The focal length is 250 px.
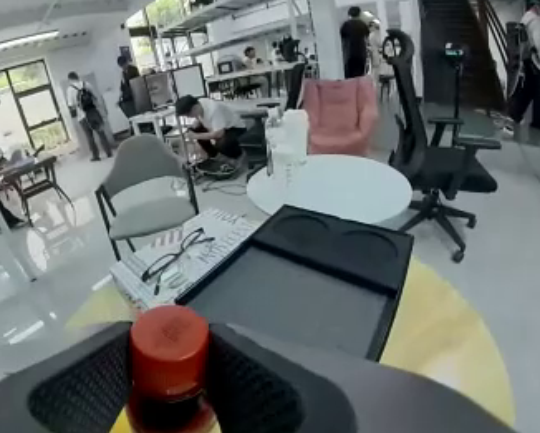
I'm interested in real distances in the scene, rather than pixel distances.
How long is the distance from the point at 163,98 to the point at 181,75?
1.255ft

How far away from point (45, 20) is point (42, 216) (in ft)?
10.600

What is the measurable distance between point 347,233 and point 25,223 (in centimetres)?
342.3

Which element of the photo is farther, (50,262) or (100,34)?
(100,34)

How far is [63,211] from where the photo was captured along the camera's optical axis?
230.8 cm

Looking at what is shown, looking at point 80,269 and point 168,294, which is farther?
point 80,269

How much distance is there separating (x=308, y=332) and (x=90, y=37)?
6536 mm

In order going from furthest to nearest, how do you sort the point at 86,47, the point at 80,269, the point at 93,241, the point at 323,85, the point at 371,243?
the point at 86,47 > the point at 323,85 > the point at 93,241 > the point at 80,269 > the point at 371,243

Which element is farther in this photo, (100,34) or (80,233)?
(100,34)

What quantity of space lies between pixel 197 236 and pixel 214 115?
2281mm

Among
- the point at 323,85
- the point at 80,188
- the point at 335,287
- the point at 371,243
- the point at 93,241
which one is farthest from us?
the point at 80,188

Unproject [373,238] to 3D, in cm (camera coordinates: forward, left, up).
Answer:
(36.7, -14.5, -3.0)

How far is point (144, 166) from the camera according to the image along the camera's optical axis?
1.304m

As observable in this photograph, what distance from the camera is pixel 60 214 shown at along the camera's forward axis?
2247 mm

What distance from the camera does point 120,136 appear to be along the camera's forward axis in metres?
4.640

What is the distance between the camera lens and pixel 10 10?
162.6 cm

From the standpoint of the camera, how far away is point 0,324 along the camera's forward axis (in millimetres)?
939

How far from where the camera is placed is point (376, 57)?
5.945 metres

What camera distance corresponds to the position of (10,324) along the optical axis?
3.171 feet

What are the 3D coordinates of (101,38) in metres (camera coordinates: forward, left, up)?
(3.920, 3.365, 4.039)

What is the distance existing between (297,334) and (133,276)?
0.255m

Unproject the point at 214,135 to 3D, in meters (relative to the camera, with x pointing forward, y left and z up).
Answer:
(2.449, 0.527, 0.829)

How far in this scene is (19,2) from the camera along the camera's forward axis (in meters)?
1.585
